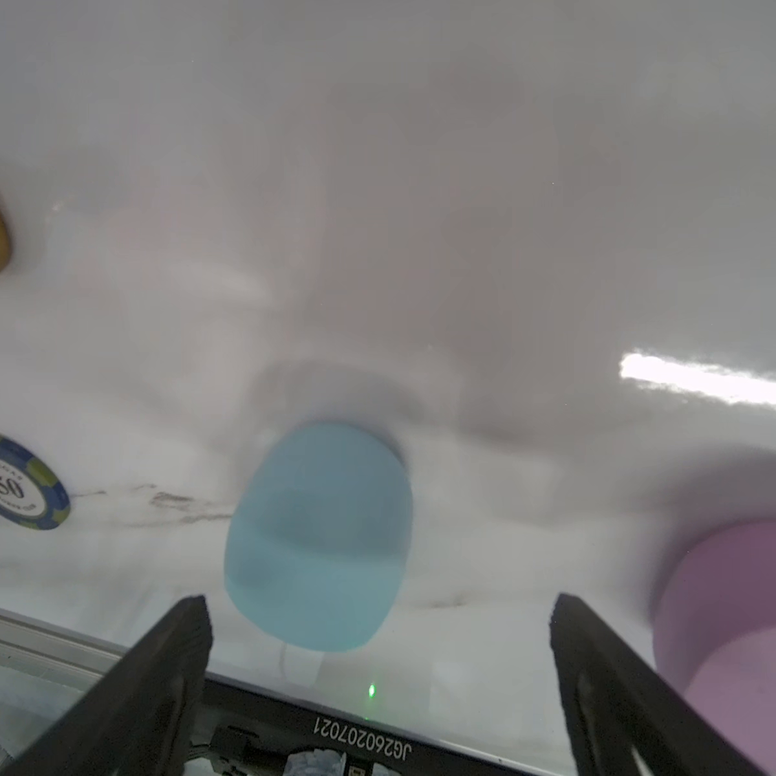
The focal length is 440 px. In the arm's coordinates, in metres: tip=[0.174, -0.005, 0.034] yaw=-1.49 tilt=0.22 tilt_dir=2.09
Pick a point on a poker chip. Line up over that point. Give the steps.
Poker chip: at (2, 473)
Spot straight below the gripper: (402, 520)
Error right in the picture ≈ -0.134 m
Error up in the picture ≈ -0.007 m, ignoring height (the point only appears above the landing spot because of the viewpoint)
Picture right, in the arm's axes = (cos(yaw), sin(yaw)) = (cos(-1.49), sin(-1.49)) = (0.081, -0.997)
Picture up, in the arm's axes = (-sin(yaw), cos(yaw)) = (0.997, 0.081)
Move = error right · picture right + error up · picture up = -0.134 · (0.081, -0.997) + (-0.007) · (0.997, 0.081) = (-0.018, 0.133) m
Target = tip + move = (0.174, -0.005) + (-0.018, 0.133) = (0.156, 0.128) m
Length of the move = √((-0.018)² + 0.133²) = 0.134 m
Lined up to begin with (within 0.02 m)? 0.134 ≥ 0.02, so no
